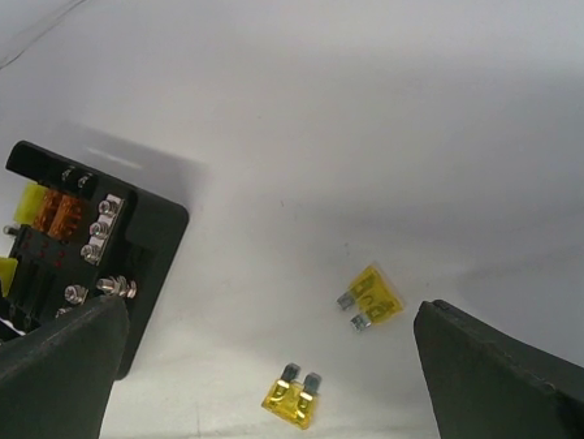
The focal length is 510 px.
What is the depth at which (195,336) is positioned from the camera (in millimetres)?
210

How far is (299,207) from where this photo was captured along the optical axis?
0.20 meters

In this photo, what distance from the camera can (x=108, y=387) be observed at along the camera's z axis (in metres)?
0.13

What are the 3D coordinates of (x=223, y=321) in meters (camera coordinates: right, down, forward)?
(-0.028, 0.041, 0.206)

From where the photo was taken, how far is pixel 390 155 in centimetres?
19.2

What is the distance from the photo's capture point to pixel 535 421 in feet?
0.27

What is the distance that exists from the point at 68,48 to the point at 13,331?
0.16 m

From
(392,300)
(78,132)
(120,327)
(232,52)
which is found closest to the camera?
(120,327)

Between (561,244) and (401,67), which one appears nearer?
(561,244)

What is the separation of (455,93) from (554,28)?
0.122ft

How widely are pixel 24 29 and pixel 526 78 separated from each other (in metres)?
0.28

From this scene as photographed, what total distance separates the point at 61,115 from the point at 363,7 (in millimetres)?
170

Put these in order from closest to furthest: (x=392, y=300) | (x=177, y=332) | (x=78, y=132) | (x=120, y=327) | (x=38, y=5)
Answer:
(x=120, y=327) → (x=392, y=300) → (x=177, y=332) → (x=78, y=132) → (x=38, y=5)

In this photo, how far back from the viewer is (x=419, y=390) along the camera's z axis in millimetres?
169

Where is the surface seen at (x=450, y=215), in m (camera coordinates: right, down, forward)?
(0.055, -0.001, 0.178)

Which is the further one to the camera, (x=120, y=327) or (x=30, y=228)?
(x=30, y=228)

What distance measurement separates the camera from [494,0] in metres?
0.19

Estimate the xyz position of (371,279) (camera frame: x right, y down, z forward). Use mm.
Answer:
(28, 22, 184)

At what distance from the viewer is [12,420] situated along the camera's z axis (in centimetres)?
8.3

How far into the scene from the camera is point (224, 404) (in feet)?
0.65

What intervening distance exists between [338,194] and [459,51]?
67mm

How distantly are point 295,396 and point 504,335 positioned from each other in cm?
9.5

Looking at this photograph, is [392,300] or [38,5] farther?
[38,5]
